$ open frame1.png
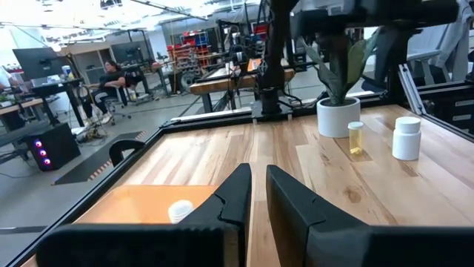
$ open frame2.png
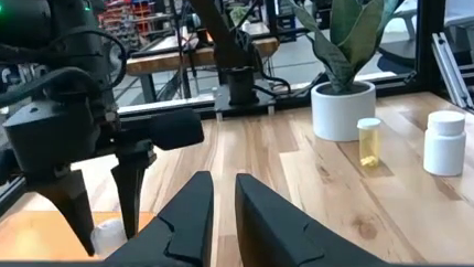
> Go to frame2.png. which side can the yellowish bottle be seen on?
right
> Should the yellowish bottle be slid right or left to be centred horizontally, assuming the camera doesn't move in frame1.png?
left
